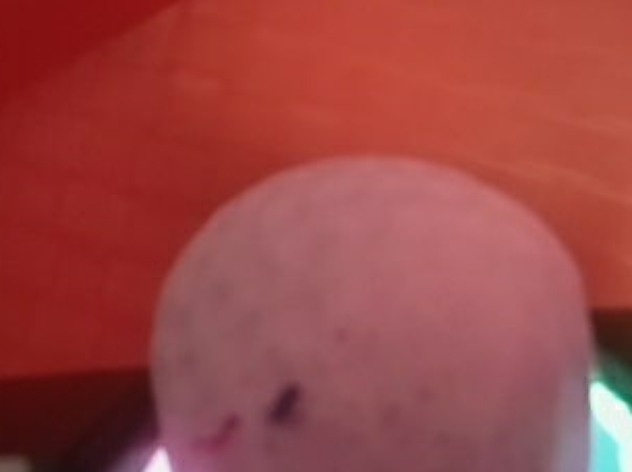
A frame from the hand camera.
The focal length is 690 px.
sensor-to-pixel (529, 9) distance: 0.095 metres
distance between pixel (21, 172) and pixel (67, 177): 0.007 metres
lens-to-pixel (537, 152) distance: 0.098 metres
distance between pixel (276, 34) and pixel (537, 152): 0.042 metres
depth to pixel (67, 177): 0.103 metres
